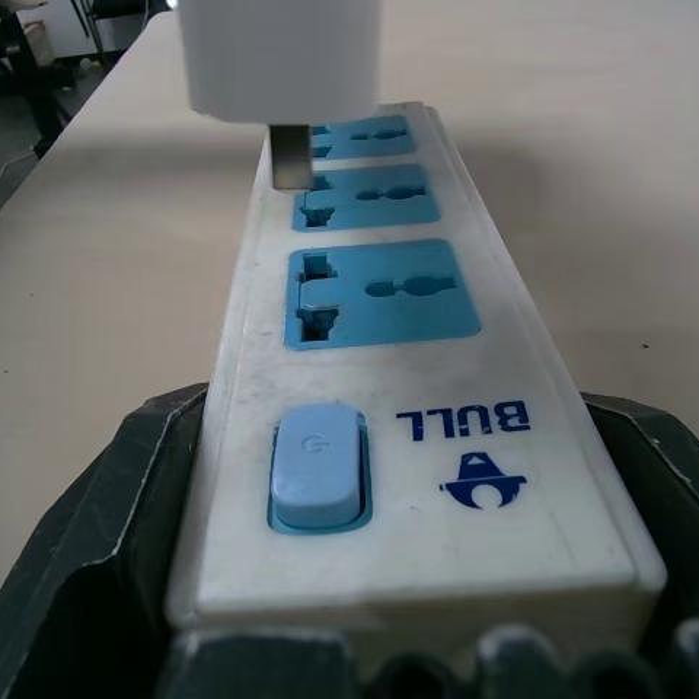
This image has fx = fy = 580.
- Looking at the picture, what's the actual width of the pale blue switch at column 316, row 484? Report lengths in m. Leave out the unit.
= 0.010
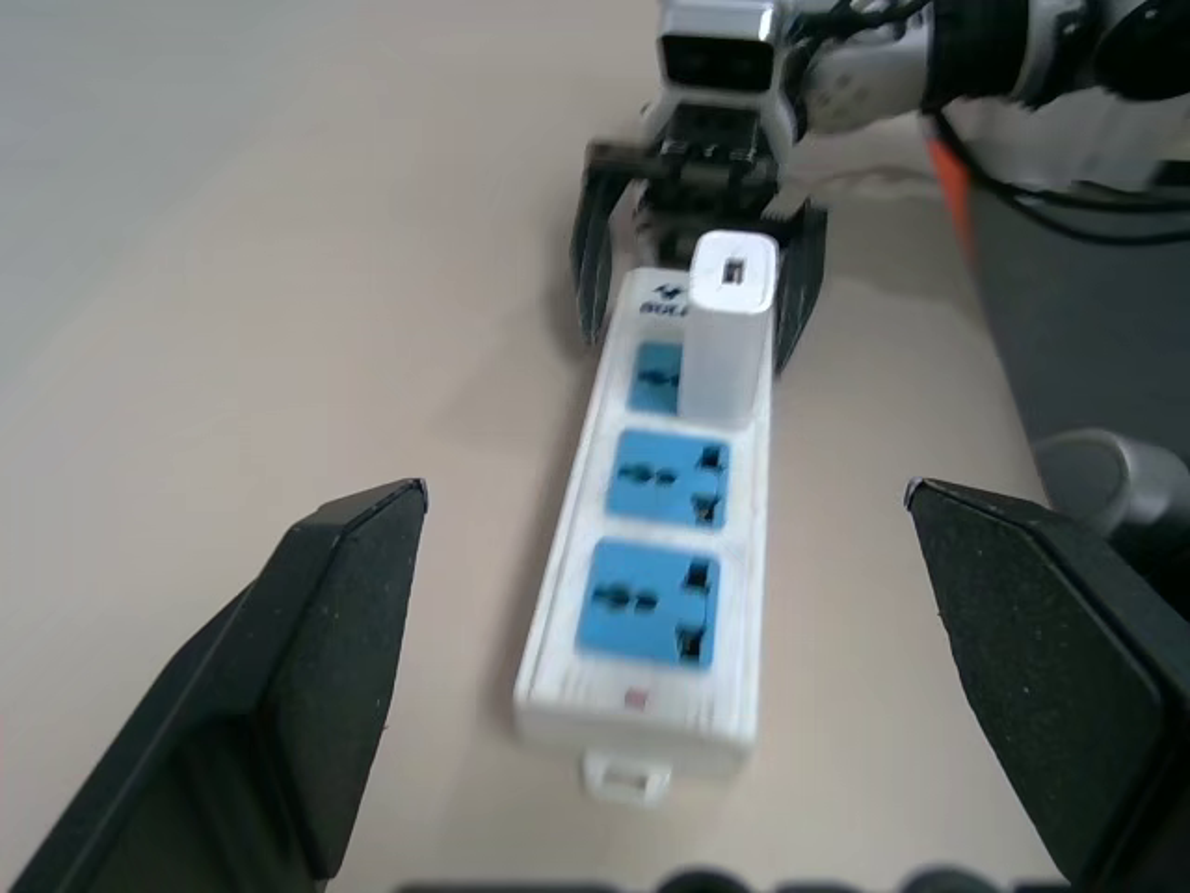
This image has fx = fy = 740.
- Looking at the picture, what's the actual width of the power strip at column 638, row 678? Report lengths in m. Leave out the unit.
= 0.056
